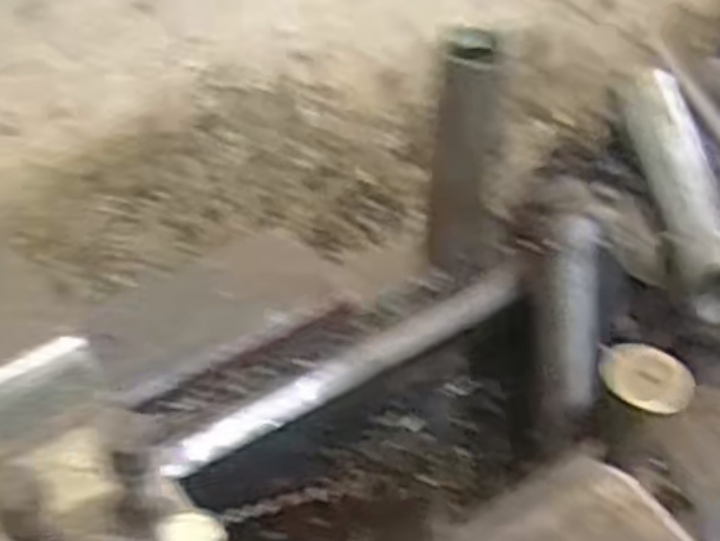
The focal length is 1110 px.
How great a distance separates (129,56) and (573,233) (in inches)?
61.67

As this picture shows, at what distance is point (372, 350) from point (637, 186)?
21.5 centimetres

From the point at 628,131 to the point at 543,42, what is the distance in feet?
5.277

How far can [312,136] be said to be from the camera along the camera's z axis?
1902 mm

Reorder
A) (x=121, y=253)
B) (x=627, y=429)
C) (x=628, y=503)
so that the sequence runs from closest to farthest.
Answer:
(x=628, y=503) < (x=627, y=429) < (x=121, y=253)

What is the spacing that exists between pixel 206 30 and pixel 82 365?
183.9 centimetres

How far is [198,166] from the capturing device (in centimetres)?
187.7

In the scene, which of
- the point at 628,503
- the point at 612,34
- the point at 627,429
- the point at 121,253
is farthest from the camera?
the point at 612,34

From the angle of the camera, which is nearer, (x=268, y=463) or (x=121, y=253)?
(x=268, y=463)

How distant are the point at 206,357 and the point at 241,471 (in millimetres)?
84

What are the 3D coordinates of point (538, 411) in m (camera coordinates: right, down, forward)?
(0.123, 0.097, 0.761)

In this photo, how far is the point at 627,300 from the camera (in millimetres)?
757

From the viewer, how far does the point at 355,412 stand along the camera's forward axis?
2.490ft

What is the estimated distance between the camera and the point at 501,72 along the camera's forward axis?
2.354 m

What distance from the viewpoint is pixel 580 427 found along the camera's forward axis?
73.5 cm

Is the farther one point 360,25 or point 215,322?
point 360,25

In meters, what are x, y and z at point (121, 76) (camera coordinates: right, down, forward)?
(-0.455, -0.371, 2.142)

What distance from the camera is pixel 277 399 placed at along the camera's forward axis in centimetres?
70.3

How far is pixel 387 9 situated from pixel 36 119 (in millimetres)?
773

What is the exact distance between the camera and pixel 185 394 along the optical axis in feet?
2.252

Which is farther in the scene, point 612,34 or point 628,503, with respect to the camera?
point 612,34

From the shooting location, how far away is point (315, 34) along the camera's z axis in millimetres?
2349

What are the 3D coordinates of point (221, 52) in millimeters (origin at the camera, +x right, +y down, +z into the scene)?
(-268, -424, 2172)
